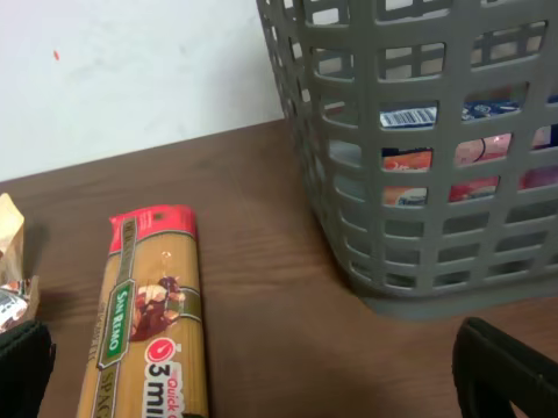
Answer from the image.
1. If the gripper were to line up with the long spaghetti packet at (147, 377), would it shift left or right? Format: JSON
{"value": "left"}
2. Along the direction of approach, how far does the long spaghetti packet lie ahead of the tips (inches)? Format: JSON
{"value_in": 3.6}
3. How far do you have to raise or lower the gripper, in its own frame, to point straight at the long spaghetti packet (inches)? Format: JSON Positive means down.
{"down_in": 4.8}
